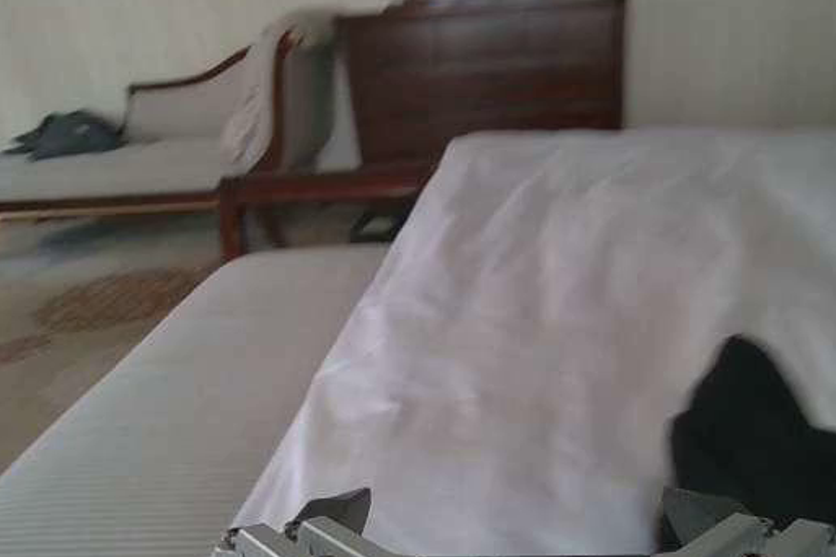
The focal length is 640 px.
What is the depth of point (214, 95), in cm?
296.5
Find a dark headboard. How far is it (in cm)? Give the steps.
Location: (442, 69)
Opposite edges: (351, 84), (621, 64)
Size in the image = sqrt((621 - 351)^2 + (84 - 64)^2) = 271 px
Real size: about 108.9 cm
Depth = focal length * real size / size in the image = 640 * 108.9 / 271 = 257.2 cm
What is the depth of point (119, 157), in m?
2.760
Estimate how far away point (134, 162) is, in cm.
265.3
